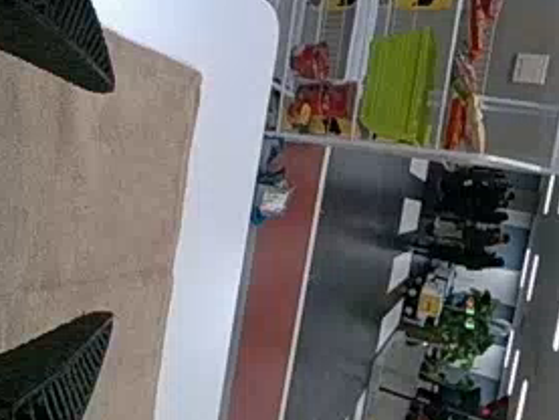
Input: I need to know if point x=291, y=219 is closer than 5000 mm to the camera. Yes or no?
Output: Yes
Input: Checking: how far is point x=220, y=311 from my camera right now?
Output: Point x=220, y=311 sits about 563 mm away.
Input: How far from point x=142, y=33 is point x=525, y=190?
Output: About 12291 mm apart.
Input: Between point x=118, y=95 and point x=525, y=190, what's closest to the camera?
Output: The nearer one is point x=118, y=95.
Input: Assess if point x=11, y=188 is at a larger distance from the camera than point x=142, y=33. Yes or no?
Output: No
